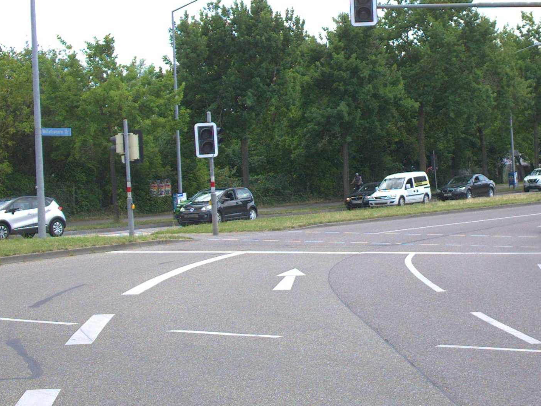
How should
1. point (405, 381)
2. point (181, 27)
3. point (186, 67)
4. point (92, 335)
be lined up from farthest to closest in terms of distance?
point (181, 27)
point (186, 67)
point (92, 335)
point (405, 381)

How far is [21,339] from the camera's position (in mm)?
13188

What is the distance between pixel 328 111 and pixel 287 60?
738cm

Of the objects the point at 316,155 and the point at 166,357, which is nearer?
the point at 166,357

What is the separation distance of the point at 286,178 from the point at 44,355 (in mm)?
65614

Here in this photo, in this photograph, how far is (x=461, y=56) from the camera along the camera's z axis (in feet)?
256

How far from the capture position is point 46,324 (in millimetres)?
14624

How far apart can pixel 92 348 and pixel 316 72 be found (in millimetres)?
61881

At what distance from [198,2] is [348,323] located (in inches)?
1862

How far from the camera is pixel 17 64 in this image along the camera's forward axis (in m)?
54.9

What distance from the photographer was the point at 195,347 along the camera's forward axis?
12.1 m

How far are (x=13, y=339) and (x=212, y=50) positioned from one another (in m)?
50.0

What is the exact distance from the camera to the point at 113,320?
14.8m

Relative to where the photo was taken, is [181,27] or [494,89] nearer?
[181,27]

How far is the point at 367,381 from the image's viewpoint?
9.91 m

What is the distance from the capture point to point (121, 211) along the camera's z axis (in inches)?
2526

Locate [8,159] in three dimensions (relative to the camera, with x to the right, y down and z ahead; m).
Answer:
(-11.34, -1.86, 57.57)

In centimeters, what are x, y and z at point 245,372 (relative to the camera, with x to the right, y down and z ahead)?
(-20, 133, 1043)

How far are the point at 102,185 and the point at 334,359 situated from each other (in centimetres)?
5306

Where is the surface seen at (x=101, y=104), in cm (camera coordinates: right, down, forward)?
(-699, -402, 5480)

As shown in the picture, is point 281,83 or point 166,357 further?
point 281,83

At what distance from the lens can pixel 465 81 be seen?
77.9m

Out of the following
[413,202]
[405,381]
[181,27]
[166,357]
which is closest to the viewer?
[405,381]
